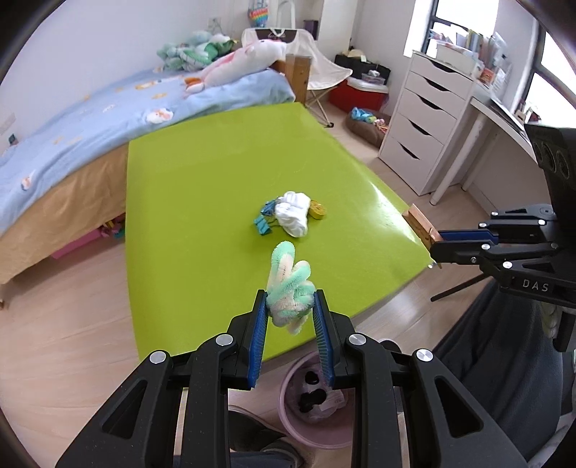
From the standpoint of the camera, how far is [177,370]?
0.211 ft

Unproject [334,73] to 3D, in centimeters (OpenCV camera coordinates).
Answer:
(27.8, -106.6, 107.0)

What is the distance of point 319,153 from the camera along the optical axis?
1.378ft

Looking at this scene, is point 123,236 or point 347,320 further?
point 123,236

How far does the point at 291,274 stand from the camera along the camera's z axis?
0.115m

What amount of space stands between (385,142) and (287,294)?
122.6cm

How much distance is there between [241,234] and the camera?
0.286 metres

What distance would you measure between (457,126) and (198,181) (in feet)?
3.246

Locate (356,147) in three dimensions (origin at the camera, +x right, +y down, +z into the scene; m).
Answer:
(0.394, -0.572, 1.190)

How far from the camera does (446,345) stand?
27.6 cm

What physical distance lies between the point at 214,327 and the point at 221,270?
0.068 meters

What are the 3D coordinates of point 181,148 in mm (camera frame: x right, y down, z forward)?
(-231, -201, 398)

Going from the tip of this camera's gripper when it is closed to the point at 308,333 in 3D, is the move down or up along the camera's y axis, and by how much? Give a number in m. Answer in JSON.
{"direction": "down", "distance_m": 0.059}

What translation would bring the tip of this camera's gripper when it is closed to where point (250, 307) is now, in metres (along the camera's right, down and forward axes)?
(-0.044, 0.034, 0.101)

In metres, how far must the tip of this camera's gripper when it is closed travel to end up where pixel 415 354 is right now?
0.081

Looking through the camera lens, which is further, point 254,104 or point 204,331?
point 254,104

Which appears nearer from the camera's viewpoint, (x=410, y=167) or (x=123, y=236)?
(x=123, y=236)

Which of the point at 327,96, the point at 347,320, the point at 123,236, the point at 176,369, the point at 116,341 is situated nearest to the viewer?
the point at 176,369

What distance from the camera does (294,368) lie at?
0.342 meters

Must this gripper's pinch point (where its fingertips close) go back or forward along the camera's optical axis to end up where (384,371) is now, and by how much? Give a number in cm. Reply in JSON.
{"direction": "back", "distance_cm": 7.1}

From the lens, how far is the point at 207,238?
0.278 m

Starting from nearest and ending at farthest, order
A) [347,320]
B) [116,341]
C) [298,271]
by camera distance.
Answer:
[347,320]
[298,271]
[116,341]

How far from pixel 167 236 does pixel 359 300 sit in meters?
0.262

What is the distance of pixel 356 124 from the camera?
1258mm

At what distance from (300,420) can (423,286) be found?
24.06 inches

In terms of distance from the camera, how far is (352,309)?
0.239 m

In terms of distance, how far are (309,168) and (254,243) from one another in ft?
0.624
